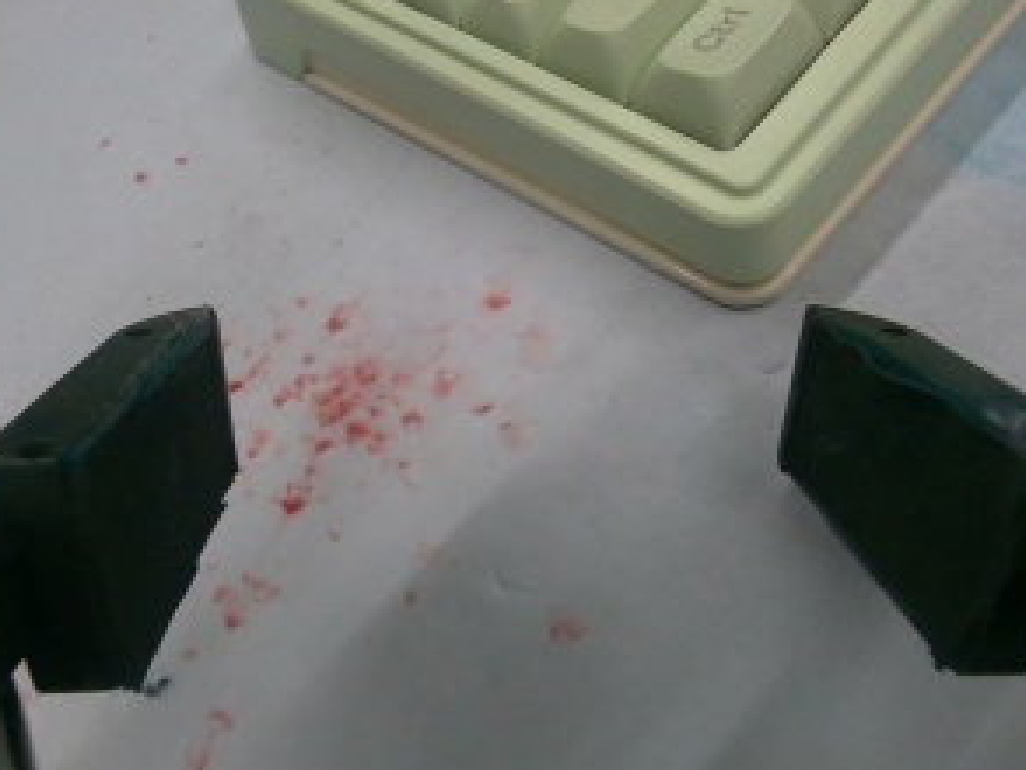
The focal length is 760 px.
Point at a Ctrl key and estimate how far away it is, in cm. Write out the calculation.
Position in the image: (730, 61)
Edge pixels: (683, 24), (772, 104)
Span in pixels = √((772 - 683)² + (104 - 24)²) = 120 px
Physical span ≈ 1.7 cm
Depth = focal length × physical span / span in pixels = 760 × 1.7 / 120 = 10.8 cm
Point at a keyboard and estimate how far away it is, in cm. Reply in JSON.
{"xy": [698, 113], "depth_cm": 10.7}
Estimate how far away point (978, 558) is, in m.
0.070
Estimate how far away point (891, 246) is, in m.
0.115
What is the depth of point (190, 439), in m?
0.092
